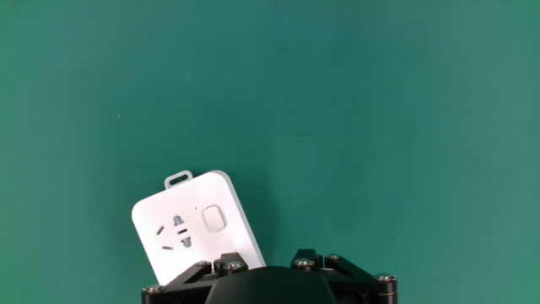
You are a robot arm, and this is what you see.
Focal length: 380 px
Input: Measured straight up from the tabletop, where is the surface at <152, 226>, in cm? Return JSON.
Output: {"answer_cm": 2.9}
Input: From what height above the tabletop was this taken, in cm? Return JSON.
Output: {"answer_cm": 30.4}
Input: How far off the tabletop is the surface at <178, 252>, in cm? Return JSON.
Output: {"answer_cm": 2.9}
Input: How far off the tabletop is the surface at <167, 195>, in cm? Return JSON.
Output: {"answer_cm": 2.9}
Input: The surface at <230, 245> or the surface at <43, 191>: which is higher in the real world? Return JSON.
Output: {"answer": "surface at <230, 245>"}
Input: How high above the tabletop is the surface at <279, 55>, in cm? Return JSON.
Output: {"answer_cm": 0.0}
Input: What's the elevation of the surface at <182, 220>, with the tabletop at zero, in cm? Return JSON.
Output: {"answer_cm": 2.9}
